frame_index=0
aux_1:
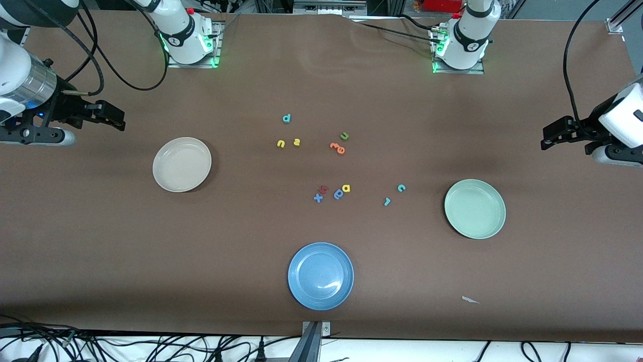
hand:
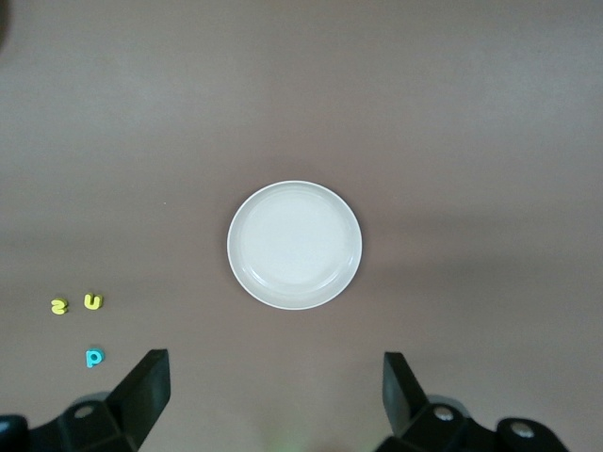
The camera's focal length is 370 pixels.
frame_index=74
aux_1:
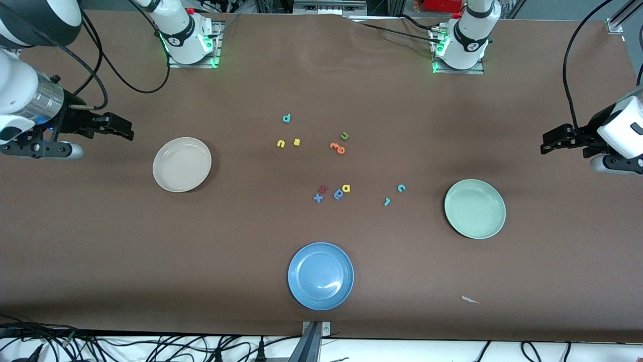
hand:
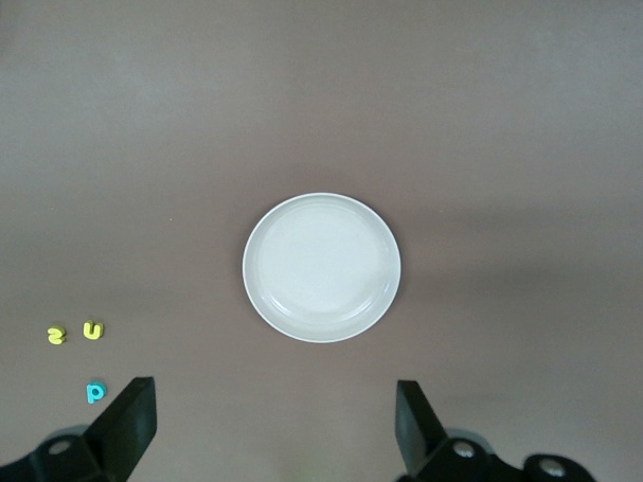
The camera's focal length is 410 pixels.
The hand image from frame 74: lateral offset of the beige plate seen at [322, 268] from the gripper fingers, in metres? 0.035 meters to the right
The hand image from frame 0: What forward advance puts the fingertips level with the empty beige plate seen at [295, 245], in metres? 0.397 meters
